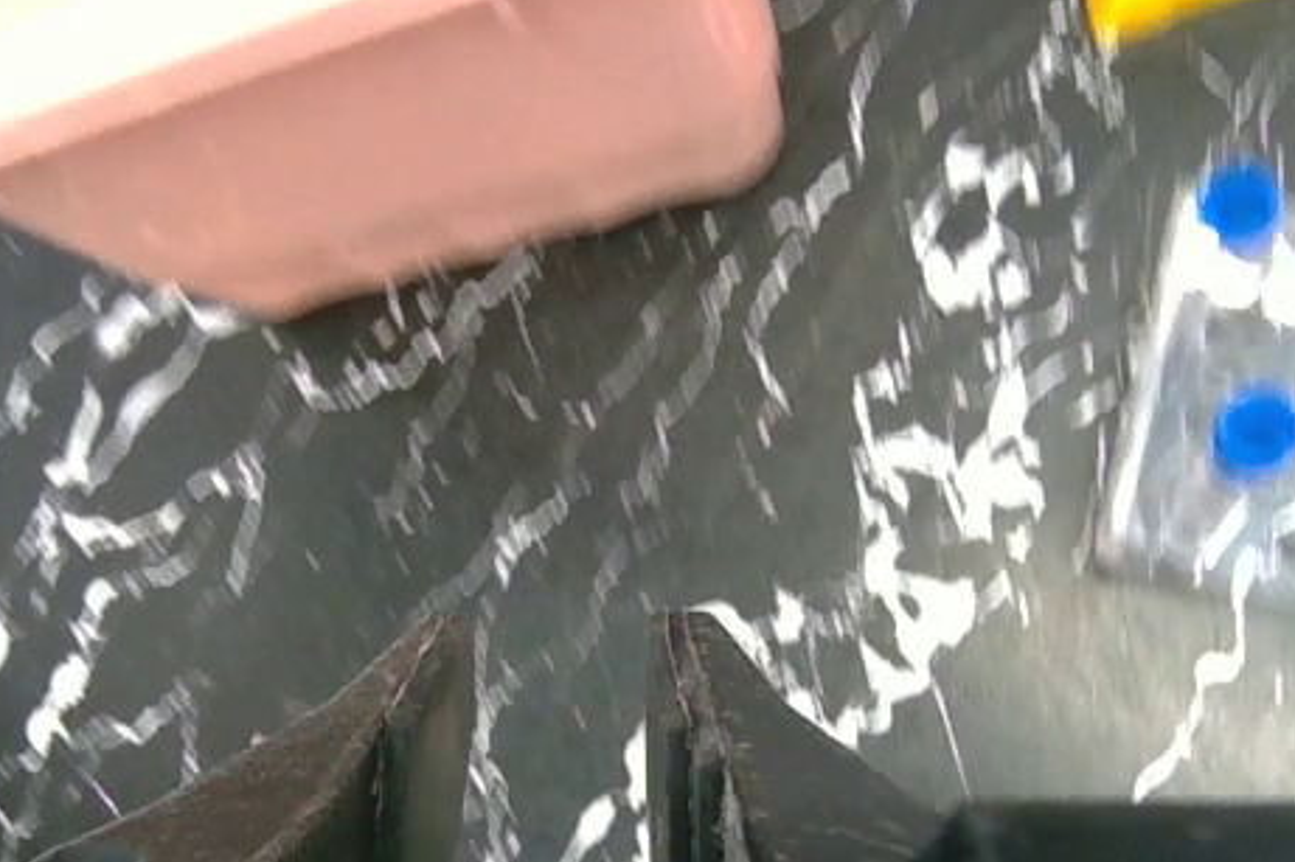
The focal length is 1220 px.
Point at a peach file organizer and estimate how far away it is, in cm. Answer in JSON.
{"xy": [301, 46], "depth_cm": 20.5}
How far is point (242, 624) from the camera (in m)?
0.34
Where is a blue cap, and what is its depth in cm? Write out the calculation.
Pixel: (1262, 425)
Edge pixels: (1221, 468), (1290, 398)
Span in pixels = sqrt((1290 - 1221)^2 + (468 - 398)^2) = 98 px
True span ≈ 1.5 cm
Depth = focal length * true span / span in pixels = 1220 * 1.5 / 98 = 18.7 cm
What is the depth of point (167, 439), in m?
0.37
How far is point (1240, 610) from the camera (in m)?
0.26
